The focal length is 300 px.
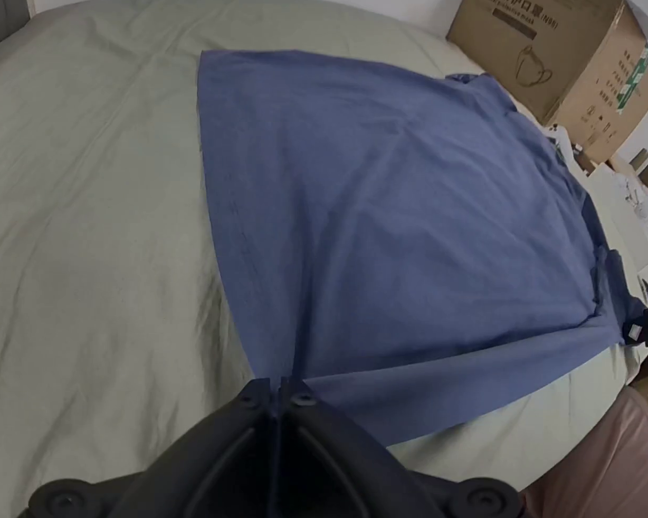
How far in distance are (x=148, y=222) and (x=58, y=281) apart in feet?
0.239

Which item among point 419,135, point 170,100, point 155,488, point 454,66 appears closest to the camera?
point 155,488

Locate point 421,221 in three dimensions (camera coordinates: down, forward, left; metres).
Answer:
(-0.030, 0.236, -0.080)

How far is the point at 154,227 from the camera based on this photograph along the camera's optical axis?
0.174m

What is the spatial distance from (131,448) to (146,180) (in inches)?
7.14

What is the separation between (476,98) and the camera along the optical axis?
0.400 m

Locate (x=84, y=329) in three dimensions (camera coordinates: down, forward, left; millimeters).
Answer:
(41, 128, 132)

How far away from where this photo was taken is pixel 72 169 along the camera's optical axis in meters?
0.177

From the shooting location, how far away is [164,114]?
23.5cm

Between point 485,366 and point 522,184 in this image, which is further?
point 522,184

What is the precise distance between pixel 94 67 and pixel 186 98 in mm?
179

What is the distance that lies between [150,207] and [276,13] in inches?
23.68

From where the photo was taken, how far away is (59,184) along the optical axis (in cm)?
16.6

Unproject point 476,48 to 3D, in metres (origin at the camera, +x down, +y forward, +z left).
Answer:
(-0.724, 0.812, -0.572)

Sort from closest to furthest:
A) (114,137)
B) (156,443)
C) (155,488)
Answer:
1. (155,488)
2. (156,443)
3. (114,137)

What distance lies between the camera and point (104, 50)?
0.289 m

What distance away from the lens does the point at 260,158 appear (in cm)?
22.6

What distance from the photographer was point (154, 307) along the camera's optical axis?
0.489ft

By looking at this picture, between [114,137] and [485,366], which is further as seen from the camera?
[114,137]

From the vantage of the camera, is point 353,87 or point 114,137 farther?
point 353,87

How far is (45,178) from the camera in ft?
0.540

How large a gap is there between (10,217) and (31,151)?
8.4cm

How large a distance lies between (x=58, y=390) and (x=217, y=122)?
0.244 metres
